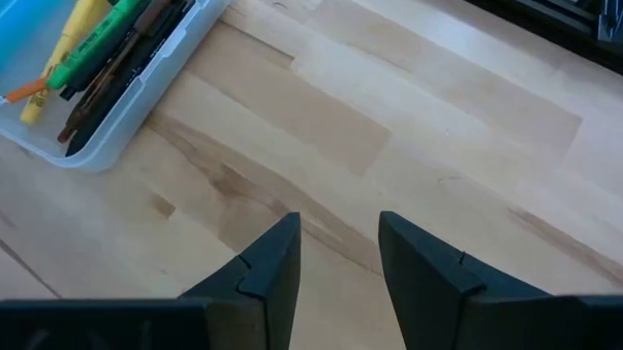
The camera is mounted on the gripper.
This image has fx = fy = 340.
What's the depth to the table at (340, 232)? Measure in centimeters. 22.4 centimetres
What's the depth to point (91, 163)? Measure in centimeters. 21.6 centimetres
What's the depth to point (238, 224)? Measure in centimeters. 22.8 centimetres
What's the depth to point (100, 7)? Measure in centimeters. 28.3 centimetres
What's the depth to point (213, 38)? Measure in centimeters. 27.5 centimetres
What's the depth to point (206, 271)? Measure in centimeters. 21.9 centimetres
